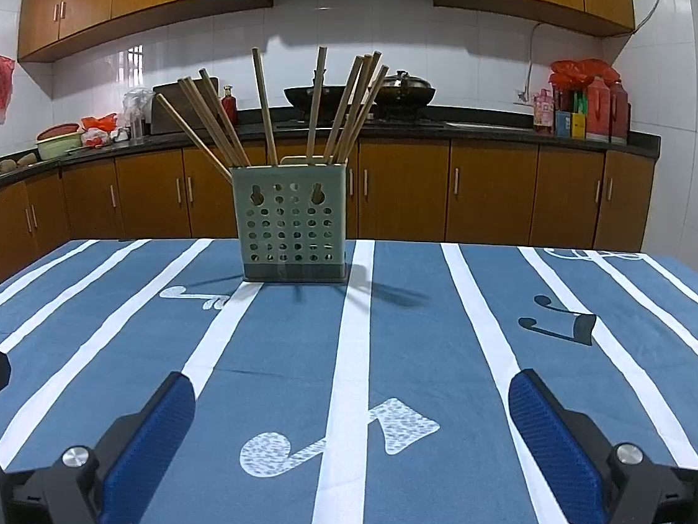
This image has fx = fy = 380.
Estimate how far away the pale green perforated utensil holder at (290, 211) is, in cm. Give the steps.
Physical size ~ 12.9 cm
Edges: (236, 220), (345, 218)
Size in pixels = sqrt((345 - 236)**2 + (220 - 218)**2) = 109 px
Depth = focal length * physical size / size in pixels = 380 * 12.9 / 109 = 45.0 cm
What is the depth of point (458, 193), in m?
1.569
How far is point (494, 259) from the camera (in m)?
0.535
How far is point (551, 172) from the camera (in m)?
1.521
